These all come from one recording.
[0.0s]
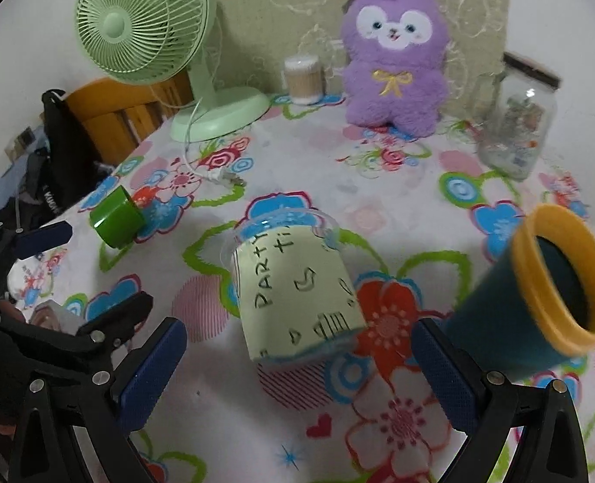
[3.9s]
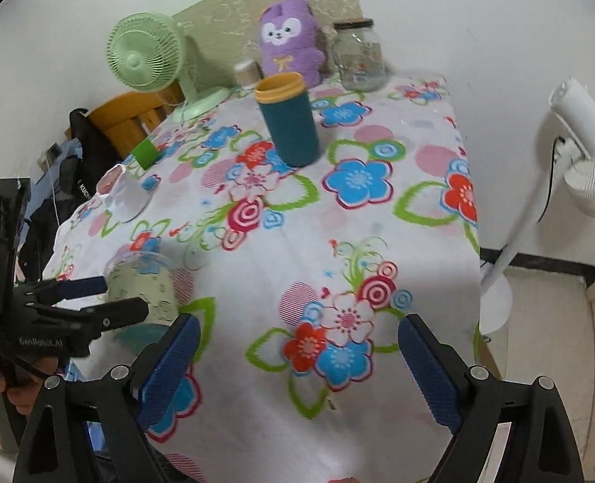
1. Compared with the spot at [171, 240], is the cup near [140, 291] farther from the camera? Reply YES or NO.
NO.
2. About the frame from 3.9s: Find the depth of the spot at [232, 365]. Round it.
It's 19 cm away.
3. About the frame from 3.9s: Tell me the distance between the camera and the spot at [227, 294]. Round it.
About 23 cm from the camera.
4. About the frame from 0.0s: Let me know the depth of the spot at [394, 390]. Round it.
Depth: 14 cm.
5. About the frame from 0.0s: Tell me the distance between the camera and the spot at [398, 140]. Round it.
About 29 cm.
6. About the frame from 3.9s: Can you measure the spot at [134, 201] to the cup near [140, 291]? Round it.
~23 cm
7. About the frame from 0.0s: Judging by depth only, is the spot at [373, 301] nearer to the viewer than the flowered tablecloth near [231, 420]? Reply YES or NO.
NO.
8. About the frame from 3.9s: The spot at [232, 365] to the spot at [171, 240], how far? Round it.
Best guess: 18 cm.
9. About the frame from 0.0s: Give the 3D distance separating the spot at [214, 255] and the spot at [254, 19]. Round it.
They're about 39 cm apart.
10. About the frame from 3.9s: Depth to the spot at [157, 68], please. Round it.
Roughly 43 cm.
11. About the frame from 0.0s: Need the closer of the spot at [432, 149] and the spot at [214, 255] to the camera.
The spot at [214, 255] is closest.
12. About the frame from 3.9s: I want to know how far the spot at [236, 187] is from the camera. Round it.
It's roughly 33 cm from the lens.
